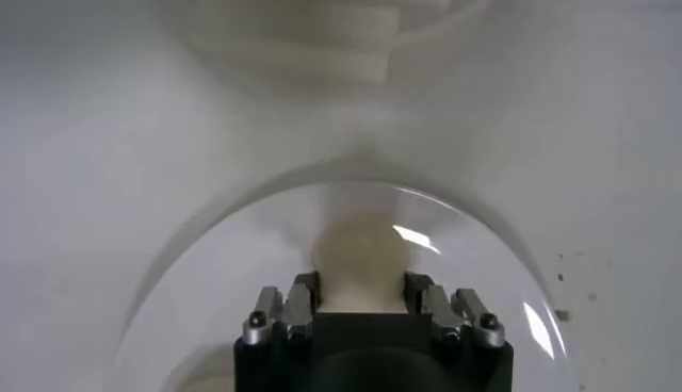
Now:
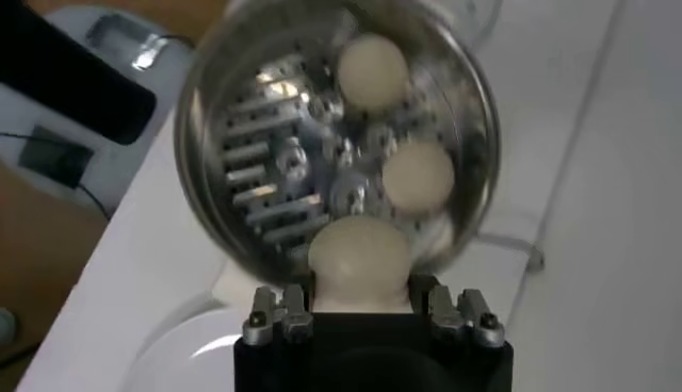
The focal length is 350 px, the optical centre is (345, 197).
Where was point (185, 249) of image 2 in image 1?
[139, 156]
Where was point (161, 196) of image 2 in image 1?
[59, 86]
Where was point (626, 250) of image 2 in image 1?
out of view
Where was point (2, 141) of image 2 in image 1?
out of view
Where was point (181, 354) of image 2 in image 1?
[203, 324]
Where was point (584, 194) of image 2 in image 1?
out of view
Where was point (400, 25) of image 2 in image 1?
out of view
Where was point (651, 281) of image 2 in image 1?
out of view
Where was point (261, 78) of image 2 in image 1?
out of view
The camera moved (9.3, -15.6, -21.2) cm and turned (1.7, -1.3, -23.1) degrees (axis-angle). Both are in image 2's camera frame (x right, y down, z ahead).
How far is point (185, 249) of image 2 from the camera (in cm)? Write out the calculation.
Same point in image 1: (139, 156)
Lens distortion: small
Without the rotation = (139, 156) rotated by (-1.7, 1.3, 23.1) degrees = (180, 92)
Parallax in y = 92 - 249 = -157 px
Pixels from centre = 92 - 197 = -105 px
Depth = (focal length * move down - pixels from centre * move ahead) / parallax = (350 * (-15.6) - (-105) * (-21.2)) / (-157) = (-5460 - 2226) / (-157) = -7686 / (-157) = 49.0 cm
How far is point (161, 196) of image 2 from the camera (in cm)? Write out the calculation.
Same point in image 1: (59, 86)
Lens distortion: small
Without the rotation = (59, 86) rotated by (-1.7, 1.3, 23.1) degrees = (137, 0)
Parallax in y = 0 - 196 = -196 px
Pixels from centre = 0 - 197 = -197 px
Depth = (focal length * move down - pixels from centre * move ahead) / parallax = (350 * (-15.6) - (-197) * (-21.2)) / (-196) = (-5460 - 4176.4) / (-196) = -9636.4 / (-196) = 49.2 cm
